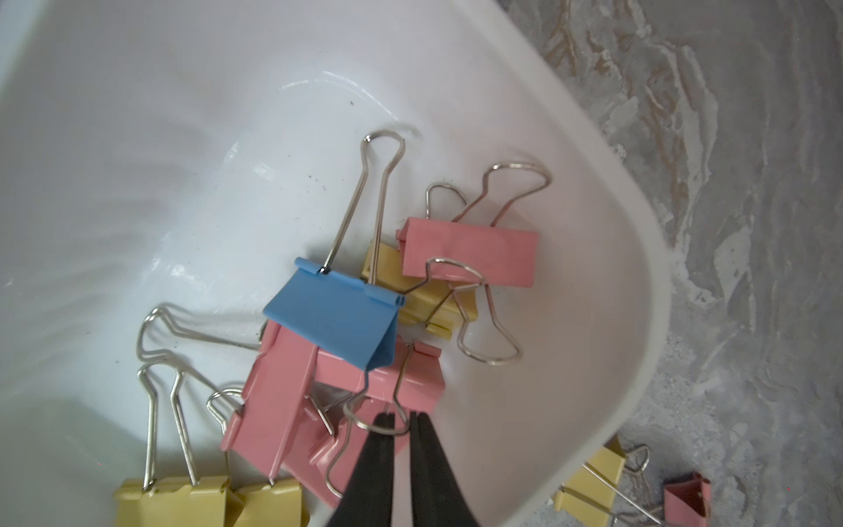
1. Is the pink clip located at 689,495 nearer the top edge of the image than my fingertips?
No.
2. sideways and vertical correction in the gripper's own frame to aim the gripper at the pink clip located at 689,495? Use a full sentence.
To line the gripper up with the pink clip located at 689,495 in its own frame, it should move 18.1 cm to the right and 12.1 cm down.
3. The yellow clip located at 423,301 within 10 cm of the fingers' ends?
yes
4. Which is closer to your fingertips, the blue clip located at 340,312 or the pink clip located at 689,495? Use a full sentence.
Between the blue clip located at 340,312 and the pink clip located at 689,495, my fingertips are closest to the blue clip.
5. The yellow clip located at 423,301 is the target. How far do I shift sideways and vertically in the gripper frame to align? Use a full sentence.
The sideways and vertical offset from the gripper's axis to the yellow clip located at 423,301 is 0.6 cm to the right and 2.3 cm up.
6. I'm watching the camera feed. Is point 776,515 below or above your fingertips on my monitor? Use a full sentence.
Point 776,515 appears below the fingertips in the shot.
